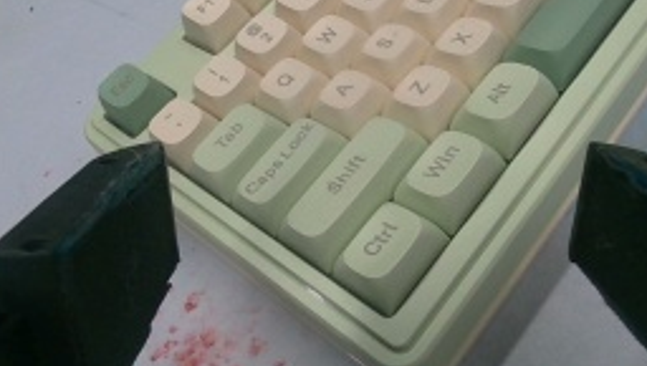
Which is nearer in depth, point (x=286, y=342) or point (x=259, y=13)? Answer: point (x=286, y=342)
I'd like to know which is nearer the camera: point (x=21, y=160) or point (x=233, y=354). Answer: point (x=233, y=354)
Quick one: depth of point (x=403, y=190) in millimeters? Number only. Answer: 127
Does point (x=94, y=31) sit beyond the 200 millimetres mark from the camera? Write 1 for yes and 0 for no. Answer: 1
Give me the depth of point (x=342, y=119). In millimeters, please. Number only. Answer: 145
Point (x=342, y=119) and point (x=233, y=354): distance in millimeters? Number only. Answer: 71
